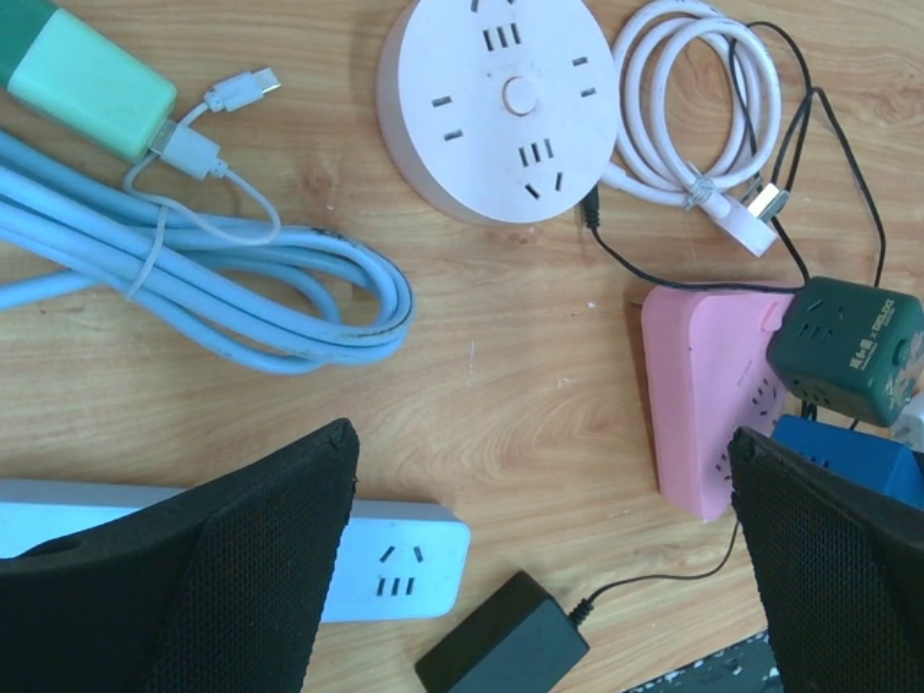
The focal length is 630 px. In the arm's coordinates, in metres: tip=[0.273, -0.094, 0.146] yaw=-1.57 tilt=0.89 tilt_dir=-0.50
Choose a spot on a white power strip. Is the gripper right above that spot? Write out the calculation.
White power strip: at (402, 556)
Spot straight below the gripper: (380, 358)
Error right in the picture ≈ 0.002 m
Error up in the picture ≈ -0.080 m
Picture right, in the arm's axes = (cos(yaw), sin(yaw)) = (cos(-1.57), sin(-1.57)) = (0.001, -1.000)
Picture up, in the arm's axes = (-sin(yaw), cos(yaw)) = (1.000, 0.001)
Move = error right × picture right + error up × picture up = 0.002 × (0.001, -1.000) + (-0.080) × (1.000, 0.001) = (-0.080, -0.002) m
Target = tip + move = (0.273, -0.094) + (-0.080, -0.002) = (0.193, -0.096) m
Distance to move = √((-0.080)² + (-0.002)²) = 0.080 m
Lined up (within 0.02 m)? 0.080 ≥ 0.02, so no
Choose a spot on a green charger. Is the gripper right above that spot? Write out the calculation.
Green charger: at (28, 44)
Spot straight below the gripper: (380, 358)
Error right in the picture ≈ -0.105 m
Error up in the picture ≈ 0.095 m
Picture right, in the arm's axes = (cos(yaw), sin(yaw)) = (cos(-1.57), sin(-1.57)) = (0.001, -1.000)
Picture up, in the arm's axes = (-sin(yaw), cos(yaw)) = (1.000, 0.001)
Move = error right × picture right + error up × picture up = -0.105 × (0.001, -1.000) + 0.095 × (1.000, 0.001) = (0.095, 0.105) m
Target = tip + move = (0.273, -0.094) + (0.095, 0.105) = (0.368, 0.011) m
Distance to move = √(0.095² + 0.105²) = 0.142 m
Lined up (within 0.02 m)? 0.142 ≥ 0.02, so no
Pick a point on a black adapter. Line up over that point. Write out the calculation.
Black adapter: at (516, 646)
Spot straight below the gripper: (380, 358)
Error right in the picture ≈ 0.055 m
Error up in the picture ≈ -0.136 m
Picture right, in the arm's axes = (cos(yaw), sin(yaw)) = (cos(-1.57), sin(-1.57)) = (0.001, -1.000)
Picture up, in the arm's axes = (-sin(yaw), cos(yaw)) = (1.000, 0.001)
Move = error right × picture right + error up × picture up = 0.055 × (0.001, -1.000) + (-0.136) × (1.000, 0.001) = (-0.136, -0.055) m
Target = tip + move = (0.273, -0.094) + (-0.136, -0.055) = (0.137, -0.149) m
Distance to move = √((-0.136)² + (-0.055)²) = 0.147 m
Already lined up (within 0.02 m)? 0.147 ≥ 0.02, so no
